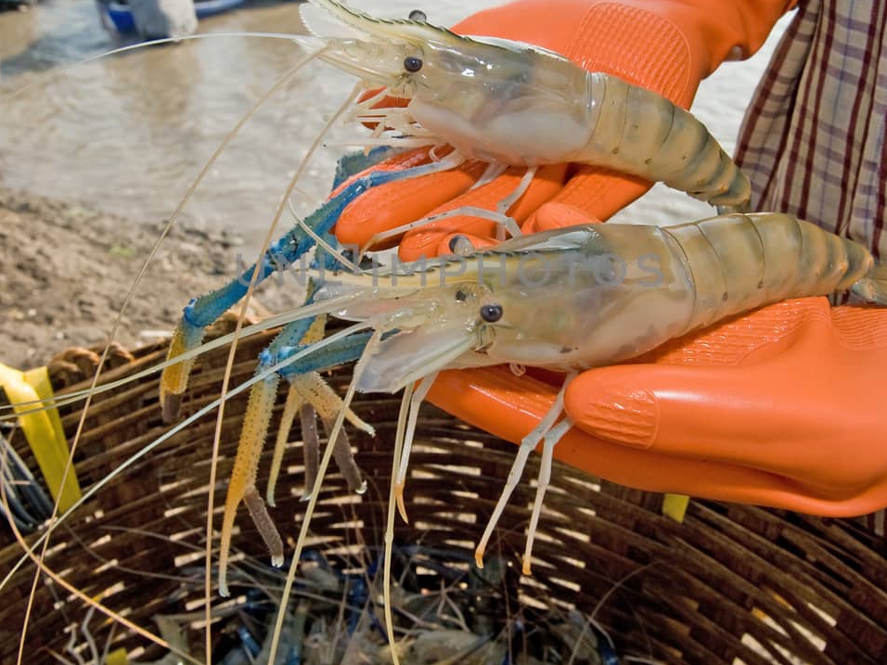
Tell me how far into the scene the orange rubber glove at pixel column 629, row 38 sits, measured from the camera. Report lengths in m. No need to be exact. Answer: It's roughly 0.58 m from the lens.
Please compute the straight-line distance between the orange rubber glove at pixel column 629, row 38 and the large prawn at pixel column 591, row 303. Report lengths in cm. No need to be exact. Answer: About 16 cm apart.
